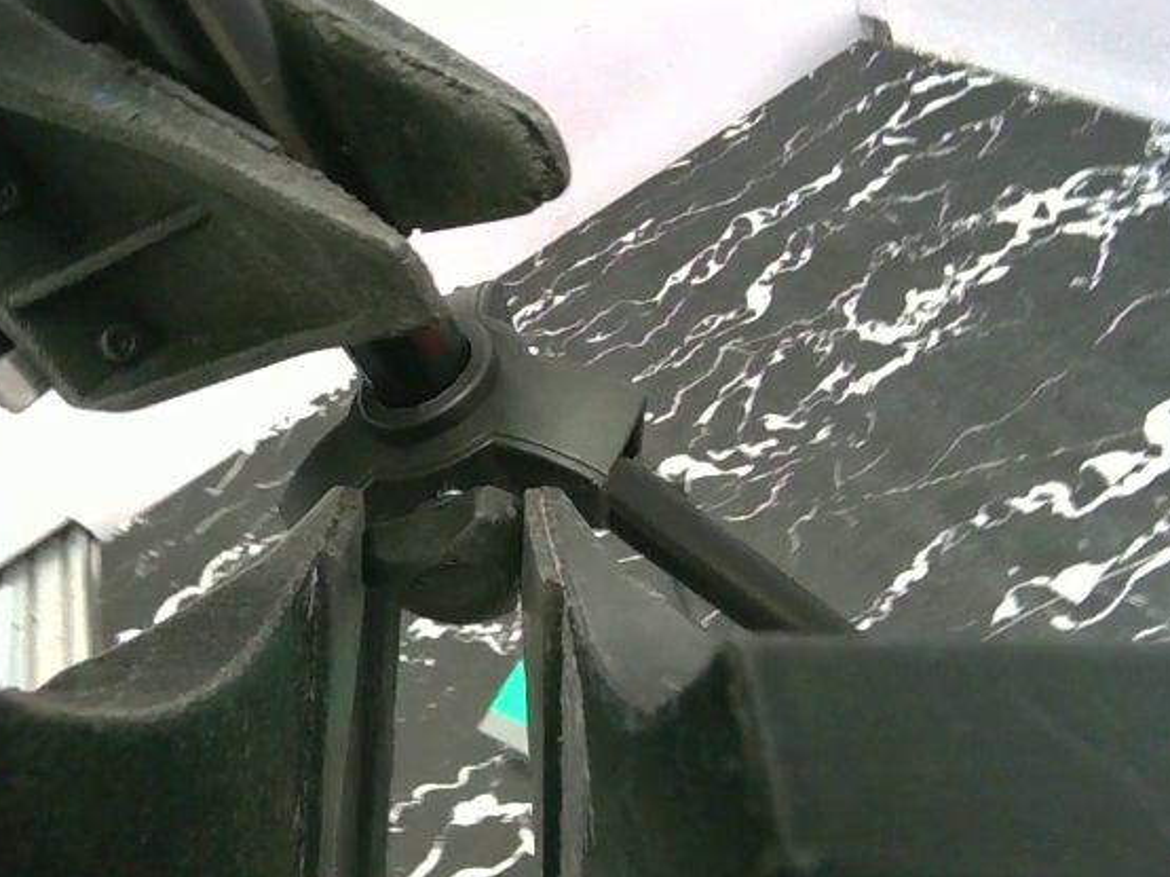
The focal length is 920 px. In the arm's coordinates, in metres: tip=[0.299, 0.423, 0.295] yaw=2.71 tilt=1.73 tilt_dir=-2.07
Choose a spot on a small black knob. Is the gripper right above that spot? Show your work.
Small black knob: at (446, 546)
Where the gripper would land: (443, 506)
Offset right in the image ≈ 0.003 m
Offset up in the image ≈ -0.012 m
Image right, in the arm's axes = (cos(yaw), sin(yaw)) = (cos(2.71), sin(2.71)) = (-0.908, 0.418)
Image up, in the arm's axes = (-sin(yaw), cos(yaw)) = (-0.418, -0.908)
Move = offset right × image right + offset up × image up = 0.003 × (-0.908, 0.418) + (-0.012) × (-0.418, -0.908) = (0.002, 0.012) m
Target = tip + move = (0.299, 0.423) + (0.002, 0.012) = (0.301, 0.435) m
Distance to move = √(0.002² + 0.012²) = 0.012 m
Lined up (within 0.02 m)? 0.012 < 0.02, so yes
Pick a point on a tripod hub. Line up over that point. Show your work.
Tripod hub: at (491, 421)
Where the gripper would land: (443, 506)
Offset right in the image ≈ 0.011 m
Offset up in the image ≈ 0.009 m
Image right, in the arm's axes = (cos(yaw), sin(yaw)) = (cos(2.71), sin(2.71)) = (-0.908, 0.418)
Image up, in the arm's axes = (-sin(yaw), cos(yaw)) = (-0.418, -0.908)
Move = offset right × image right + offset up × image up = 0.011 × (-0.908, 0.418) + 0.009 × (-0.418, -0.908) = (-0.014, -0.004) m
Target = tip + move = (0.299, 0.423) + (-0.014, -0.004) = (0.285, 0.419) m
Distance to move = √((-0.014)² + (-0.004)²) = 0.015 m
Lined up before the move (within 0.02 m)? 0.015 < 0.02, so yes
